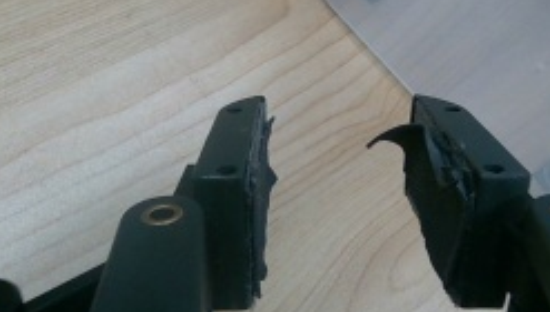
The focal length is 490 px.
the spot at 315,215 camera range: 179 mm
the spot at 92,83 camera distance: 185 mm
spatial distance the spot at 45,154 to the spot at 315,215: 96 mm
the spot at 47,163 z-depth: 169 mm
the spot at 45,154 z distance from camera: 170 mm
